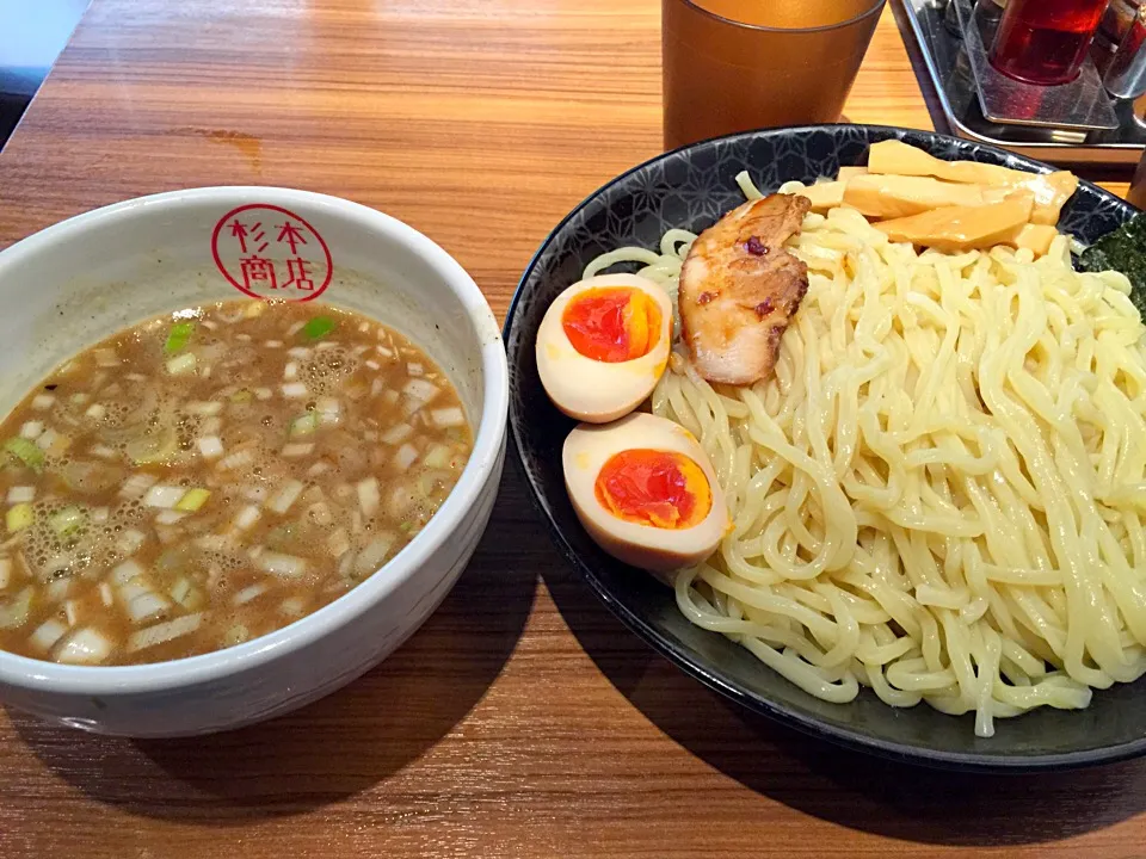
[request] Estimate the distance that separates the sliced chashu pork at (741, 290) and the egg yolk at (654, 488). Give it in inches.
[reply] Approx. 3.4 inches
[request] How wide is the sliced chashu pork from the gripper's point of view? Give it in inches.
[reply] Approx. 1.6 inches
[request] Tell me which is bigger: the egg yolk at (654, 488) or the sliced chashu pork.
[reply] The sliced chashu pork
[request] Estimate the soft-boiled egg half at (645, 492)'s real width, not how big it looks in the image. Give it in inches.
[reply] Approx. 1.6 inches
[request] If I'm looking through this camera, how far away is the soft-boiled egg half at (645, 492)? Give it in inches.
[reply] Approx. 12.4 inches
